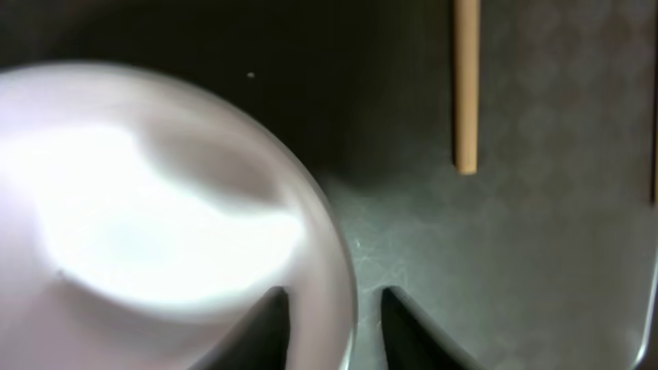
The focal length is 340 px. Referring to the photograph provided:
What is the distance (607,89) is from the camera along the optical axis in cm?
12.1

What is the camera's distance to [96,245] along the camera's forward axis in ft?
0.422

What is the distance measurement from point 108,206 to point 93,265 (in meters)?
0.026

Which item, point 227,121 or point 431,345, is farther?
point 227,121

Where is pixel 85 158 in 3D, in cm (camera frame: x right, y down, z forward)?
(-8.9, -1.0, 11.9)

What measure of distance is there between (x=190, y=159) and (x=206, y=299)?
0.188 feet

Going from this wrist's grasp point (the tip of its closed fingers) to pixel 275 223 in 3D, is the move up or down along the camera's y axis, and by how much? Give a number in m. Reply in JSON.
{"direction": "up", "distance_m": 0.019}

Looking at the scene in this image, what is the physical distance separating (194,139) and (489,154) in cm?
10.9

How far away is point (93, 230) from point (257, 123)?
77 millimetres

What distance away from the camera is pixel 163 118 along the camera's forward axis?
0.116 meters

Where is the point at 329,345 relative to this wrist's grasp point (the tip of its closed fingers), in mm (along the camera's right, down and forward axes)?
(0, 35, 47)

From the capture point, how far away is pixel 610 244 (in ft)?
0.456

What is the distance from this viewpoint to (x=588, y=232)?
0.450 feet

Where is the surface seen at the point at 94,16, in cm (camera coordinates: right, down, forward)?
(-7.7, -5.5, 10.7)

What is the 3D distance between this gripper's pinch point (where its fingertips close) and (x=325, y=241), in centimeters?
4.0

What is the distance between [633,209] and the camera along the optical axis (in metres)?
0.135

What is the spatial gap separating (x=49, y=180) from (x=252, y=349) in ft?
0.349

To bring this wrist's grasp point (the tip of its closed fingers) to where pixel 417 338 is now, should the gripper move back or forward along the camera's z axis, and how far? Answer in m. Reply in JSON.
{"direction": "back", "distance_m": 0.030}

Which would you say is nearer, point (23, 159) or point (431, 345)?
point (431, 345)

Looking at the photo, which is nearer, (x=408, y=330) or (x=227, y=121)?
(x=408, y=330)

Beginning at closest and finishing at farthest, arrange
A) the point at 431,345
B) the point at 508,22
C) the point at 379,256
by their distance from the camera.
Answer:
the point at 431,345
the point at 508,22
the point at 379,256

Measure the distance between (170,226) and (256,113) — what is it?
55mm

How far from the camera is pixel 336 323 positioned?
5.56 inches

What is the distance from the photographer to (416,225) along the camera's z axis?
5.26 inches

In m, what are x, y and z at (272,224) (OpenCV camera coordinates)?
(-0.023, 0.015, 0.130)

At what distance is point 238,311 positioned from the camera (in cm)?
13.5

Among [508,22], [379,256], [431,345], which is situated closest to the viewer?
[431,345]
